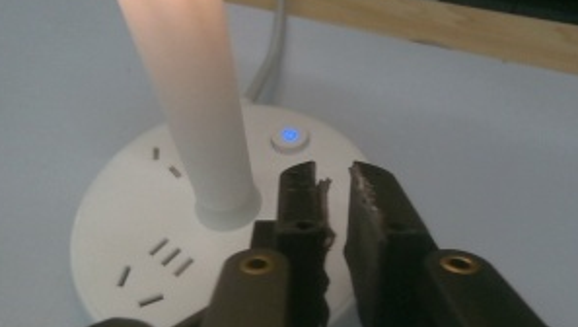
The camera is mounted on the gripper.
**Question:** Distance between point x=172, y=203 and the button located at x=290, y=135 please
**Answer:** 5.5 cm

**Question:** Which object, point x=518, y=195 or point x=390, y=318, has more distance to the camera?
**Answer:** Point x=518, y=195

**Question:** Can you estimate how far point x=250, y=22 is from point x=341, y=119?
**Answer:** 11.9 cm

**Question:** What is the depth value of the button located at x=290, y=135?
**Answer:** 17.7 cm

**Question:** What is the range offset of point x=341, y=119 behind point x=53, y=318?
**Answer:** 7.3 cm

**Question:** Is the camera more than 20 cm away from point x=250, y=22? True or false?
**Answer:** True

